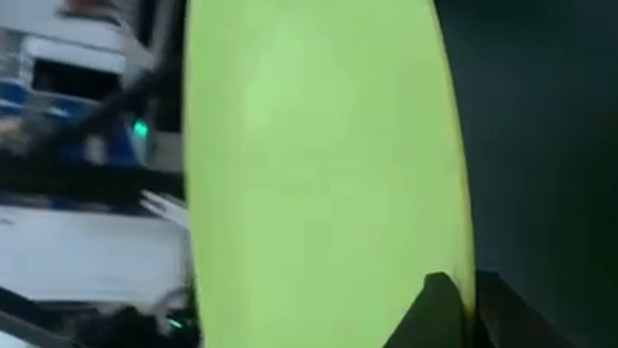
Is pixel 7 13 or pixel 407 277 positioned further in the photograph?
pixel 7 13

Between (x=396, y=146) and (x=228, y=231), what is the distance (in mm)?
118

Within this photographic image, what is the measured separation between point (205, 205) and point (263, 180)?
4.8cm

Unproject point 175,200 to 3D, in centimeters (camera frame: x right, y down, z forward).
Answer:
(-15.6, 3.3, 70.9)

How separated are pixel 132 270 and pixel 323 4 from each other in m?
3.70

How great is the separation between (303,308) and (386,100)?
0.264ft

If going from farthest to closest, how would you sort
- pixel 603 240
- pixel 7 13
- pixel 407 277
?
pixel 7 13
pixel 603 240
pixel 407 277

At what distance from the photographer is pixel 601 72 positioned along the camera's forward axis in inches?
9.90

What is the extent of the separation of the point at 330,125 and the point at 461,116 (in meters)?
0.20

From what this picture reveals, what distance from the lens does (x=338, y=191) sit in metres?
0.17

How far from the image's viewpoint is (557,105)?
0.900ft

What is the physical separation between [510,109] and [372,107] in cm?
18.7

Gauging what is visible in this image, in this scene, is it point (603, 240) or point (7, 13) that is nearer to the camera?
point (603, 240)

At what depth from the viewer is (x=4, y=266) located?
344.2 centimetres

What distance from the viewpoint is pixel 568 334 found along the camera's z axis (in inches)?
9.87

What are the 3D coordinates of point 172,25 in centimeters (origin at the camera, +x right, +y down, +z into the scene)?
(-21.7, -24.2, 97.9)

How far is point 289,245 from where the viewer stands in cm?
19.7

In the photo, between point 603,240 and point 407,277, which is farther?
point 603,240

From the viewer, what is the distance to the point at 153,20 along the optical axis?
97.3cm

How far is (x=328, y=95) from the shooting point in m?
0.17

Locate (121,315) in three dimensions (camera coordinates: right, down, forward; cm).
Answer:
(-25.6, 19.9, 82.0)

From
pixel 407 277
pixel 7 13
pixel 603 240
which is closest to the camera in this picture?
pixel 407 277

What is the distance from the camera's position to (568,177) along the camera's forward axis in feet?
0.86
